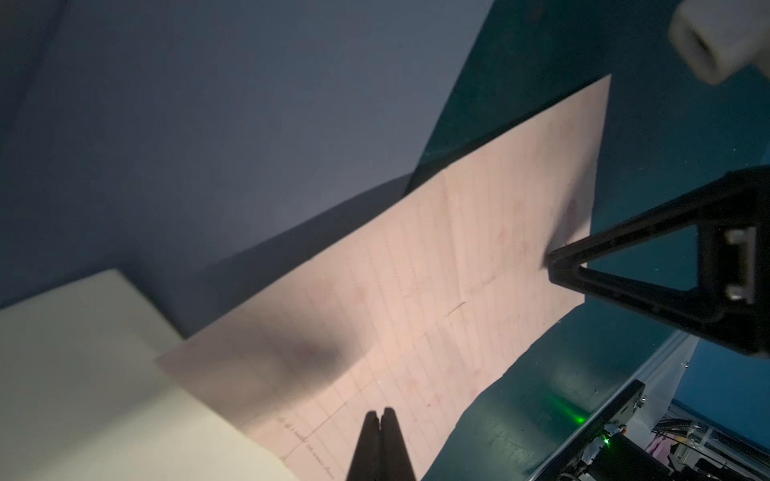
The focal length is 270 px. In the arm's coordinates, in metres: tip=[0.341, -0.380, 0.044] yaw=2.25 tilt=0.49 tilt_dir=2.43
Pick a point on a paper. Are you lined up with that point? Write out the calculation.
Paper: pixel (404, 318)
Spot straight below the gripper: (353, 365)
Error right in the picture ≈ 0.024 m
Error up in the picture ≈ 0.015 m
Picture right, in the arm's axes = (cos(yaw), sin(yaw)) = (cos(2.25), sin(2.25)) = (-0.628, 0.778)
Picture up, in the arm's axes = (-sin(yaw), cos(yaw)) = (-0.778, -0.628)
Move = error right · picture right + error up · picture up = 0.024 · (-0.628, 0.778) + 0.015 · (-0.778, -0.628) = (-0.027, 0.009) m
Target = tip + move = (0.341, -0.380) + (-0.027, 0.009) = (0.314, -0.371) m
Distance to move = √((-0.027)² + 0.009²) = 0.028 m
Lined up (within 0.02 m)? 0.028 ≥ 0.02, so no
